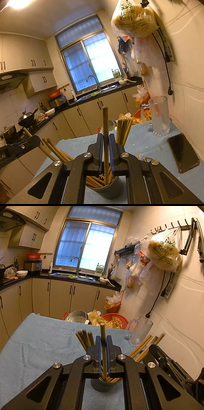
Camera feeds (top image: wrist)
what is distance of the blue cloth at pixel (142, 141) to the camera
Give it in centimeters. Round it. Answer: Approx. 34 centimeters.
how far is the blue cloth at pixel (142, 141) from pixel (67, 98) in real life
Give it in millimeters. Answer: Approx. 1985 millimeters.
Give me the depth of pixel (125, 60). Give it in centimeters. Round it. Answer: Approx. 158 centimeters.
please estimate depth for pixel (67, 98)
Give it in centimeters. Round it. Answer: Approx. 208 centimeters.
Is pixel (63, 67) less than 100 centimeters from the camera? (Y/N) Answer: N.
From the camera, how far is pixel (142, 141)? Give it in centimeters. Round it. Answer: Approx. 34 centimeters.
